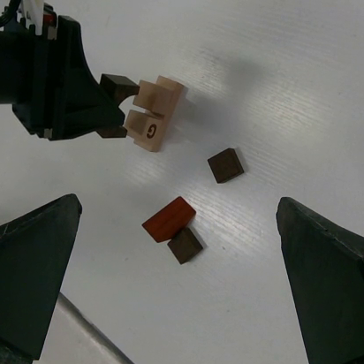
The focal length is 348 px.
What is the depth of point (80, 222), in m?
0.490
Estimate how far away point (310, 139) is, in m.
0.350
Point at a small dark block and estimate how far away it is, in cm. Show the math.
Location: (184, 246)
Endpoints: (173, 255), (195, 236)
Size in pixels = sqrt((195 - 173)^2 + (255 - 236)^2) = 29 px
Physical size ≈ 3.3 cm
Distance from the camera = focal length * physical size / size in pixels = 348 * 3.3 / 29 = 39.6 cm
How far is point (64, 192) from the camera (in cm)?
51.1
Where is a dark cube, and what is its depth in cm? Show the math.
Location: (225, 165)
Endpoints: (219, 152), (232, 178)
Size in pixels = sqrt((232 - 219)^2 + (178 - 152)^2) = 29 px
Physical size ≈ 3.1 cm
Distance from the camera = focal length * physical size / size in pixels = 348 * 3.1 / 29 = 37.2 cm
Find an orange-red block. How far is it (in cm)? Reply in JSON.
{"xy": [169, 220], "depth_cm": 39.7}
